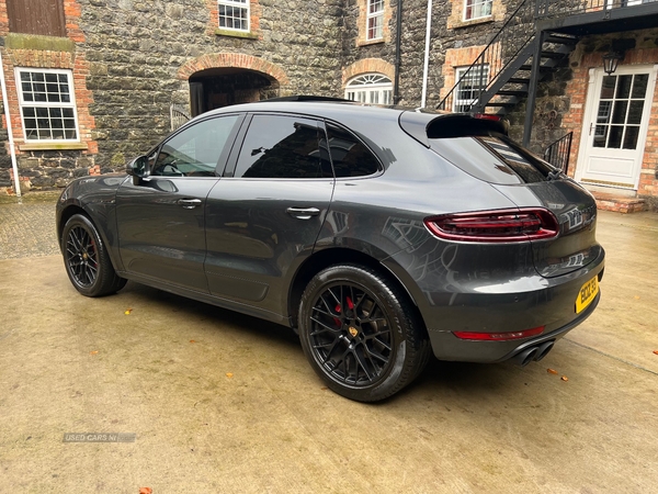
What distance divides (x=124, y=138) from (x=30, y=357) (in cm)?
968

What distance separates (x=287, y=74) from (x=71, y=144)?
6014 mm

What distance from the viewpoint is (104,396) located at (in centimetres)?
291

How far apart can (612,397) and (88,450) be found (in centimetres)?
285

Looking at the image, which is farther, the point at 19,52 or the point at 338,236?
the point at 19,52

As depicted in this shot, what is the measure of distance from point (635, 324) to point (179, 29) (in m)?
11.9

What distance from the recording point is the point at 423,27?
13.0m

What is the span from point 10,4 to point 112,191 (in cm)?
885

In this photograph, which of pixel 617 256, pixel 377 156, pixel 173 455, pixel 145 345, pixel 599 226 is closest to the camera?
pixel 173 455

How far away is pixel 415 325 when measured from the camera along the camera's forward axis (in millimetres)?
2631

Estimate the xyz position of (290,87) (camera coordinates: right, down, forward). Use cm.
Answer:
(-110, -451, 1451)

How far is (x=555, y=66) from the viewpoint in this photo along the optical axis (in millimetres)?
10414

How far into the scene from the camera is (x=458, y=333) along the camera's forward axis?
2518 millimetres

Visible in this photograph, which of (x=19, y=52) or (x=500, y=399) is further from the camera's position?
(x=19, y=52)

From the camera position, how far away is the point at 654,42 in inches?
353

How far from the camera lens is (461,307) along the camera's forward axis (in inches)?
97.0

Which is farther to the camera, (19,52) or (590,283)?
(19,52)

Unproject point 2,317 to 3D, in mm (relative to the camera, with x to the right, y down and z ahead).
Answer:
(-2592, 562, 4074)

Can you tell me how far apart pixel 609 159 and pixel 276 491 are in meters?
10.0

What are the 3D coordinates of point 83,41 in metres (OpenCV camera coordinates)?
(-5.33, -4.47, 11.16)

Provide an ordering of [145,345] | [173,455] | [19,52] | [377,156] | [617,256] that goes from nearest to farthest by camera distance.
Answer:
[173,455]
[377,156]
[145,345]
[617,256]
[19,52]

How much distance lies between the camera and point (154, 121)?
12391 millimetres

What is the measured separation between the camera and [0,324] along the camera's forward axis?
3938 mm
